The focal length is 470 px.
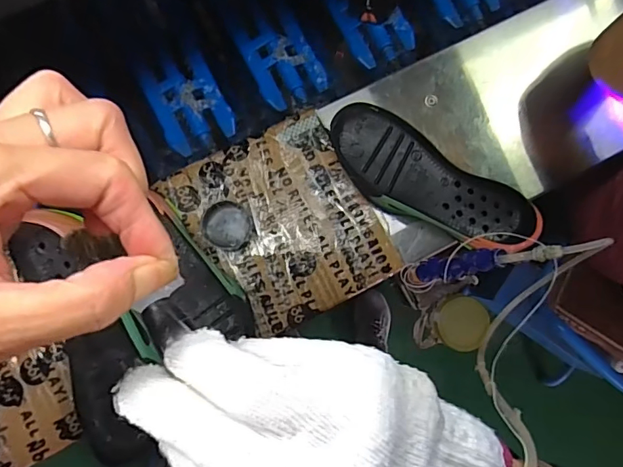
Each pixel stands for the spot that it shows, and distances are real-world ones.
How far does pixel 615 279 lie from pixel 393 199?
17.77 inches

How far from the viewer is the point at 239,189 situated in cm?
61.2

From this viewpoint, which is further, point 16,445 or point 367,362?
point 16,445

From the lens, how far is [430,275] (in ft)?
1.866

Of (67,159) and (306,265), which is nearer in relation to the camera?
(67,159)

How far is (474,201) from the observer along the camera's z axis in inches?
23.19

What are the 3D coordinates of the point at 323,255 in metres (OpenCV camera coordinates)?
(0.017, 0.028, 0.603)

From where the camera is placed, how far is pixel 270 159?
2.018 feet

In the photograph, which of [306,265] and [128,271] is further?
[306,265]

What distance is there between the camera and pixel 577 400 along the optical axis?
1230 millimetres

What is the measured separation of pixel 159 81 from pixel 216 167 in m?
0.159

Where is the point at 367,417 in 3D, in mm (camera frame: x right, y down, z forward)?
(21, 68, 174)

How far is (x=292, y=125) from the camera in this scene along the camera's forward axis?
61.7cm

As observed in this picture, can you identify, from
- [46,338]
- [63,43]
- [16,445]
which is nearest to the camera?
[46,338]

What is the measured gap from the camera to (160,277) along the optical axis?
0.181 metres

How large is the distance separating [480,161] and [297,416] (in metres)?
0.528

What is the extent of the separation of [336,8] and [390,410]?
631mm

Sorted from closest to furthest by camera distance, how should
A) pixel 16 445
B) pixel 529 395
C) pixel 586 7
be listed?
pixel 16 445 < pixel 586 7 < pixel 529 395

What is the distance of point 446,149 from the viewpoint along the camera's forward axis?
62.0 cm

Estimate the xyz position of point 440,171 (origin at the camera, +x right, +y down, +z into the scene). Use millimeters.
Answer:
(166, -80, 597)

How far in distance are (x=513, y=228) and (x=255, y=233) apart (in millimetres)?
326

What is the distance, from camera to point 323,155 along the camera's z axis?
2.023 feet

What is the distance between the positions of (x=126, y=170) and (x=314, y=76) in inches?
21.16
